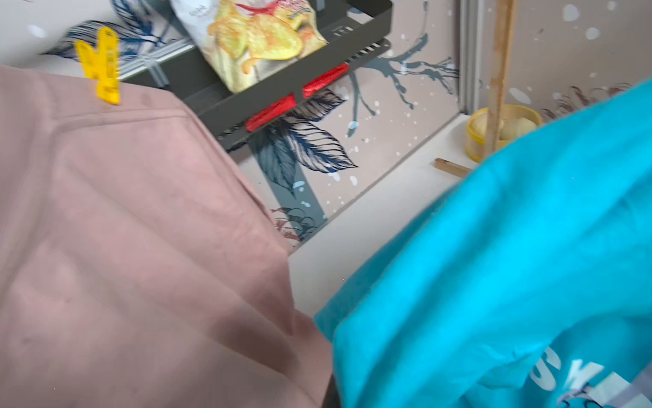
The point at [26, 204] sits sixteen centimetres from the camera.
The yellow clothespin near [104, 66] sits twenty-three centimetres from the camera.
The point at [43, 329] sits fifteen centimetres from the camera.
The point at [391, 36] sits sixty-nine centimetres from the camera.
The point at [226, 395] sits twenty-three centimetres from the camera.
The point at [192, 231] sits twenty-eight centimetres from the camera.
